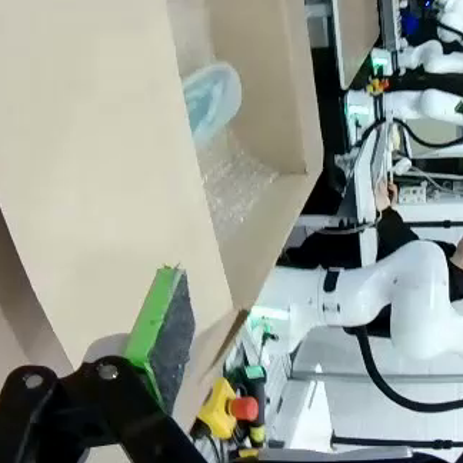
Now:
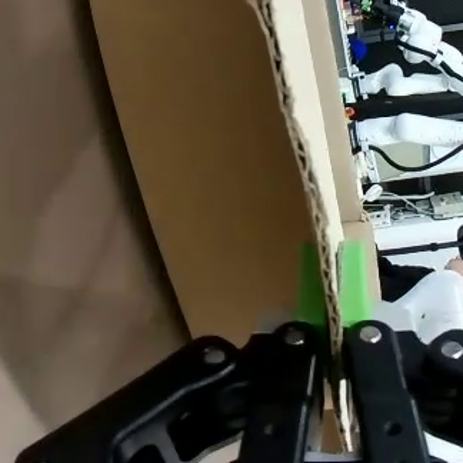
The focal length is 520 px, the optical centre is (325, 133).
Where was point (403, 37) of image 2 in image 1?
[438, 15]
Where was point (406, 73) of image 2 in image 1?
[446, 51]
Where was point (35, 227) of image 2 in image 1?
out of view
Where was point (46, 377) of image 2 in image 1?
out of view
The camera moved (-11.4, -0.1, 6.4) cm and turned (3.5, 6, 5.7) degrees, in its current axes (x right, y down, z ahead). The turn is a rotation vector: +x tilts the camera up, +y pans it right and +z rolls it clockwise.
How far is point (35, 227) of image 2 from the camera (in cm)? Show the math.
Same point in image 1: out of view, so can't triangulate
Estimated depth ≈ 17.7 cm
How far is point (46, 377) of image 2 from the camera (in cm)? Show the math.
Same point in image 1: out of view, so can't triangulate
Estimated depth ≈ 16.3 cm
